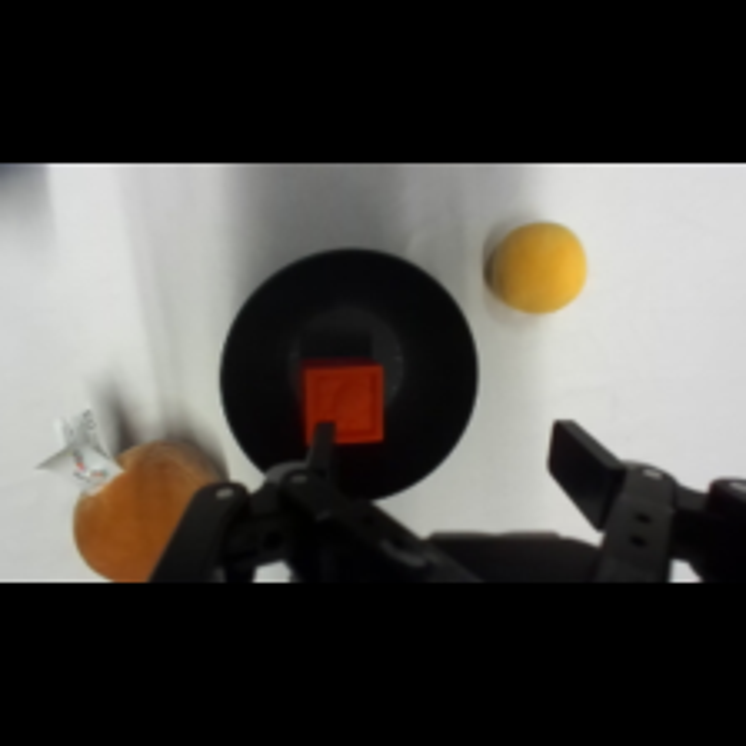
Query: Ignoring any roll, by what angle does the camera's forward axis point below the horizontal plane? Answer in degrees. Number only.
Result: 79
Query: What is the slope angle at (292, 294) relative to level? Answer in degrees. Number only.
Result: 67
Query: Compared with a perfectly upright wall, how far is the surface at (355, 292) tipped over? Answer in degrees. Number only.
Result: 34
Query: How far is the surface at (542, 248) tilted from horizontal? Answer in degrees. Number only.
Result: 26
